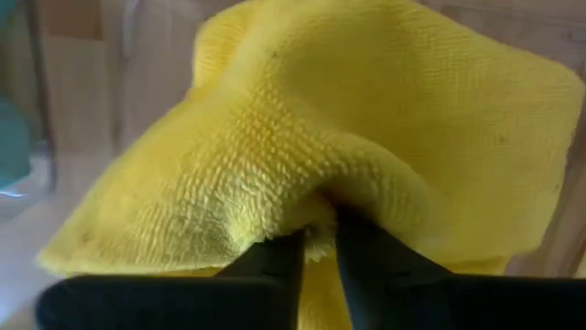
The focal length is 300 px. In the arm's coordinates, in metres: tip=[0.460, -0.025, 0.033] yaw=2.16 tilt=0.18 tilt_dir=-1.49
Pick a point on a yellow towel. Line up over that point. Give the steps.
Yellow towel: pixel (359, 105)
Spot straight below the gripper: (322, 219)
Offset right in the picture ≈ 0.012 m
Offset up in the picture ≈ 0.041 m
Picture right, in the arm's axes = (cos(yaw), sin(yaw)) = (cos(2.16), sin(2.16)) = (-0.556, 0.831)
Picture up, in the arm's axes = (-sin(yaw), cos(yaw)) = (-0.831, -0.556)
Move = offset right · picture right + offset up · picture up = 0.012 · (-0.556, 0.831) + 0.041 · (-0.831, -0.556) = (-0.041, -0.013) m
Target = tip + move = (0.460, -0.025) + (-0.041, -0.013) = (0.419, -0.038) m
Length of the move = √((-0.041)² + (-0.013)²) = 0.043 m
Lined up before the move (within 0.02 m)? 0.043 ≥ 0.02, so no
